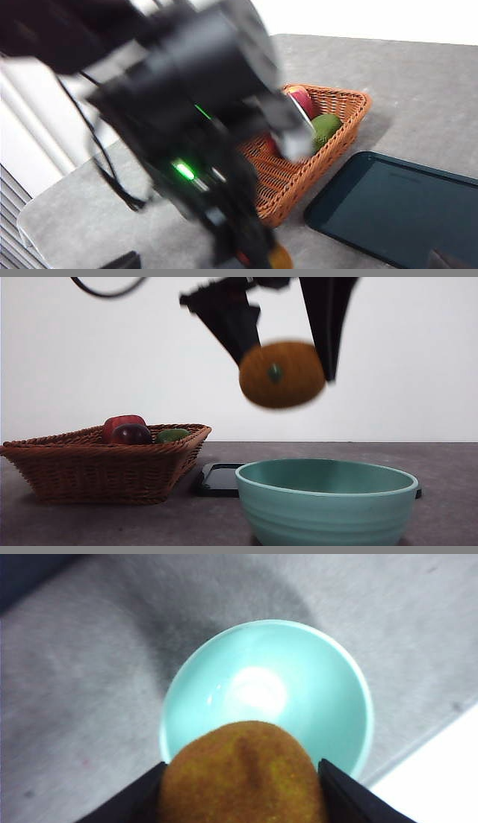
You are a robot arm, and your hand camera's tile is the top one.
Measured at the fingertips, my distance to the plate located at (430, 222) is 40.1 centimetres.
